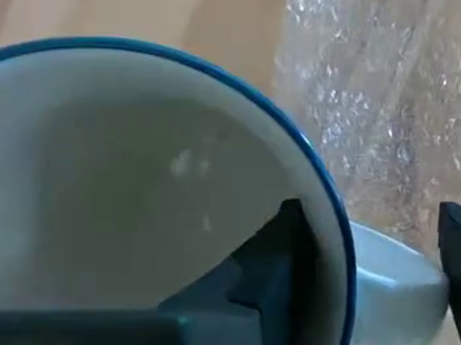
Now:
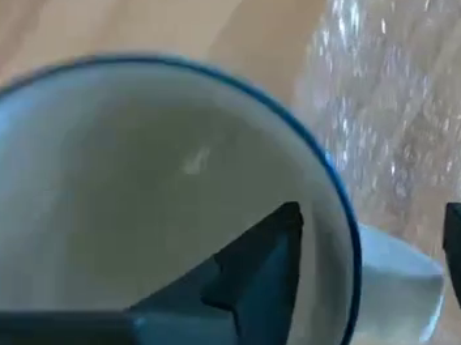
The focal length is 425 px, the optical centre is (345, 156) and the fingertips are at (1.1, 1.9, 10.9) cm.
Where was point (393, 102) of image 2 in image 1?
[383, 62]
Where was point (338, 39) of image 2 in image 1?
[315, 3]
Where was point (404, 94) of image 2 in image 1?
[393, 53]
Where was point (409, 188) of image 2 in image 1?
[411, 151]
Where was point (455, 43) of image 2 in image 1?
out of view
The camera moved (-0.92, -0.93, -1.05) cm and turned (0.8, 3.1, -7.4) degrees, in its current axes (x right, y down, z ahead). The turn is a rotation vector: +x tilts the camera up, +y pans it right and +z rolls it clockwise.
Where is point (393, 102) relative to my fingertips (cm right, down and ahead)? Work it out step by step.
Same point in image 1: (383, 62)
Lens distortion: small
With the camera's turn undone = (383, 62) rotated by (-0.8, -3.1, 7.4) degrees = (371, 73)
Parallax in y = 73 − 102 = -29 px
Pixels from centre = 73 − 156 = -83 px
Depth = (focal length × move down − pixels from centre × move ahead) / parallax = (425 × (-0.93) − (-83) × (-1.05)) / (-29) = (-395.25 − 87.15) / (-29) = -482.4 / (-29) = 16.6 cm
Right of the camera = (x − centre x) × depth / focal length = (393 − 345) × 16.6 / 425 = 1.9 cm
Down from the camera = (y − centre y) × depth / focal length = (102 − 156) × 16.6 / 425 = -2.1 cm
From the fingertips = (right, down, depth) − fingertips = (1.9, -2.1, 16.6) − (1.1, 1.9, 10.9) = (0.8, -4.0, 5.7) cm
Is that point where the fingertips would close? no
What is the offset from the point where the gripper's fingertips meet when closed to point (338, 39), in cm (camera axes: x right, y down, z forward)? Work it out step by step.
Same point in image 1: (315, 3)
Lens distortion: small
With the camera's turn undone = (315, 3) rotated by (-0.8, -3.1, 7.4) degrees = (312, 5)
Parallax in y = 5 − 39 = -34 px
Pixels from centre = 5 − 156 = -151 px
Depth = (focal length × move down − pixels from centre × move ahead) / parallax = (425 × (-0.93) − (-151) × (-1.05)) / (-34) = (-395.25 − 158.55) / (-34) = -553.8 / (-34) = 16.3 cm
Right of the camera = (x − centre x) × depth / focal length = (338 − 345) × 16.3 / 425 = -0.3 cm
Down from the camera = (y − centre y) × depth / focal length = (39 − 156) × 16.3 / 425 = -4.5 cm
From the fingertips = (right, down, depth) − fingertips = (-0.3, -4.5, 16.3) − (1.1, 1.9, 10.9) = (-1.4, -6.4, 5.4) cm
Is that point where the fingertips would close? no
